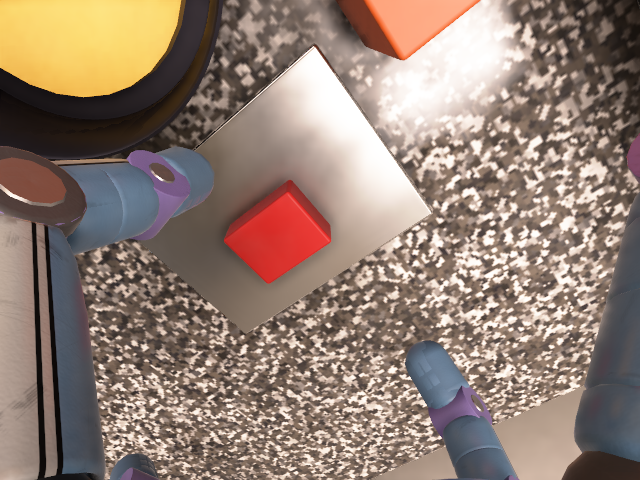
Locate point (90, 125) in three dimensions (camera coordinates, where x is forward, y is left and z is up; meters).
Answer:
(0.218, 0.130, 0.065)

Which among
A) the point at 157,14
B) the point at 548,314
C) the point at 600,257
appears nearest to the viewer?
the point at 157,14

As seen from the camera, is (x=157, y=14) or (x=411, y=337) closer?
(x=157, y=14)

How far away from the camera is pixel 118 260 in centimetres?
27.5

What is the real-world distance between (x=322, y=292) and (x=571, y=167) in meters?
0.185

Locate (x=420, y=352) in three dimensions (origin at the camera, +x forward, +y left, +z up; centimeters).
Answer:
(18.5, -4.8, -5.4)

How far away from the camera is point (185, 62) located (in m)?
0.209

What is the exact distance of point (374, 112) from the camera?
0.746ft

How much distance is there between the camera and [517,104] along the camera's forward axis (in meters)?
0.226

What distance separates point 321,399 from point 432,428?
11.4 cm

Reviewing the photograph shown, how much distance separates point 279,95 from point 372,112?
5.7cm

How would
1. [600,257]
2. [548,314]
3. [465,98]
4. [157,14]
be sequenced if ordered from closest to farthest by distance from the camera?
[157,14] < [465,98] < [600,257] < [548,314]

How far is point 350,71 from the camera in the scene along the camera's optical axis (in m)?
0.217

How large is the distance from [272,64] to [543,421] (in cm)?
64.2

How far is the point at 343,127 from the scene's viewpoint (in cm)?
21.4

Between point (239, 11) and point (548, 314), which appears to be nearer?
point (239, 11)

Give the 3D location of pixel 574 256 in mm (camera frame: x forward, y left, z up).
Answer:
(277, -182, -12)

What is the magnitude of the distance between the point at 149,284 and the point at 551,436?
23.64 inches

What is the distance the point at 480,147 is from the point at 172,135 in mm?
188

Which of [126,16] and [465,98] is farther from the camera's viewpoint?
[465,98]

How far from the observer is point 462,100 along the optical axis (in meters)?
0.225

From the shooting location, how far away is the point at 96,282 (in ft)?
0.930

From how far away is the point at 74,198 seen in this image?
8.2cm
